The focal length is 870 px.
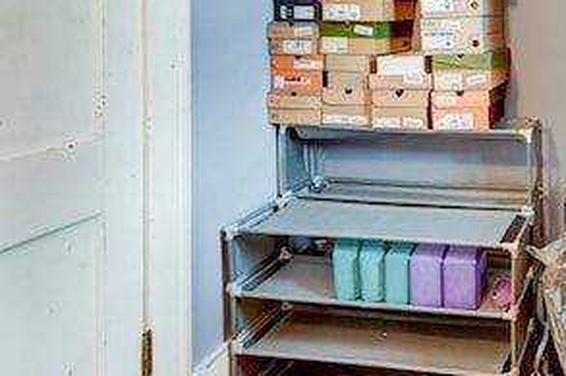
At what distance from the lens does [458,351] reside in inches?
99.7

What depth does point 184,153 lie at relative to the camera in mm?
2176

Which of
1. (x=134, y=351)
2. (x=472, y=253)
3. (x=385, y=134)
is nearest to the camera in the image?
(x=134, y=351)

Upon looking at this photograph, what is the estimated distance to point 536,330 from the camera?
2.77 metres

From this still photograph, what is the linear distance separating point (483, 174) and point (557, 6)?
618mm

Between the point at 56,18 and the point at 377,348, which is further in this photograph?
the point at 377,348

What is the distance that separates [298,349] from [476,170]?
91 centimetres

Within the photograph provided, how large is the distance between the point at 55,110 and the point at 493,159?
1.71 metres

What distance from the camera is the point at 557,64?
2.85 m

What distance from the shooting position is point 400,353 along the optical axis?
8.29ft

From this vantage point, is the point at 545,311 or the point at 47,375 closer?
the point at 47,375

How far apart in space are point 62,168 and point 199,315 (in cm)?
76

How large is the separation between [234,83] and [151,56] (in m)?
0.51

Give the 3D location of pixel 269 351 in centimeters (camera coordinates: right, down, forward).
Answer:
(-4, 47, 255)

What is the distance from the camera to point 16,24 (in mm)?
1580

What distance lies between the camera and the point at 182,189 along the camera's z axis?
218cm

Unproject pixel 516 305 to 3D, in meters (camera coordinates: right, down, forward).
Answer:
(0.63, 0.32, 2.34)

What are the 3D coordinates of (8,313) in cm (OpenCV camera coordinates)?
(-50, 23, 161)

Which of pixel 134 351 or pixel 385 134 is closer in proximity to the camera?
pixel 134 351

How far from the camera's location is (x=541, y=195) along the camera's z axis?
9.48 ft

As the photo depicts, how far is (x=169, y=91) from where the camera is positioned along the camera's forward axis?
6.87 feet

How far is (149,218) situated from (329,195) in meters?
0.98

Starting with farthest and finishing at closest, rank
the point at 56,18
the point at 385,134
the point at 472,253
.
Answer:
the point at 385,134 → the point at 472,253 → the point at 56,18
